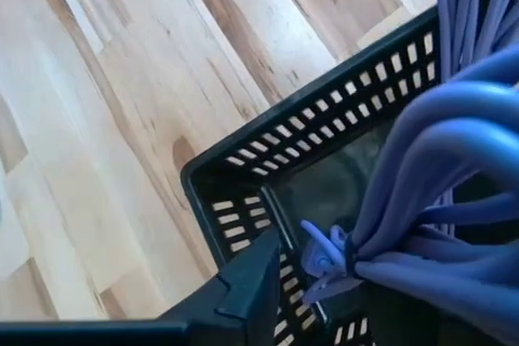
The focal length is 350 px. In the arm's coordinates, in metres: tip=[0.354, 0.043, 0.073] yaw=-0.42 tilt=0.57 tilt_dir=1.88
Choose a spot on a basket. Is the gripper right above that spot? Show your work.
Basket: pixel (293, 150)
Spot straight below the gripper: (371, 226)
Error right in the picture ≈ -0.034 m
Error up in the picture ≈ 0.040 m
Picture right, in the arm's axes = (cos(yaw), sin(yaw)) = (cos(-0.42), sin(-0.42)) = (0.913, -0.408)
Picture up, in the arm's axes = (-sin(yaw), cos(yaw)) = (0.408, 0.913)
Move = error right × picture right + error up × picture up = -0.034 × (0.913, -0.408) + 0.040 × (0.408, 0.913) = (-0.015, 0.050) m
Goal = tip + move = (0.354, 0.043) + (-0.015, 0.050) = (0.339, 0.093) m
Length of the move = √((-0.015)² + 0.050²) = 0.052 m
Lined up (within 0.02 m)? 0.052 ≥ 0.02, so no
